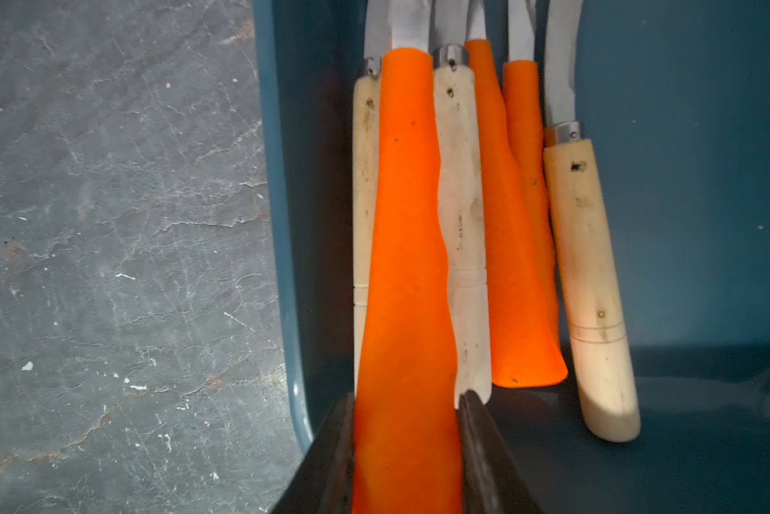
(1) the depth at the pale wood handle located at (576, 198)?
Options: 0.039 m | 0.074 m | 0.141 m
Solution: 0.141 m
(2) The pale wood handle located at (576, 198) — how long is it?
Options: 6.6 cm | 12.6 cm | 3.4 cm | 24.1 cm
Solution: 12.6 cm
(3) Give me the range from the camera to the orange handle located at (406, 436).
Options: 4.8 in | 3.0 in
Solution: 3.0 in
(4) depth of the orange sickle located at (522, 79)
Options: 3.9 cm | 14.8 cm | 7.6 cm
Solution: 14.8 cm
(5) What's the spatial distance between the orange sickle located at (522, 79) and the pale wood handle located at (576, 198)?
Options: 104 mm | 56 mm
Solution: 56 mm
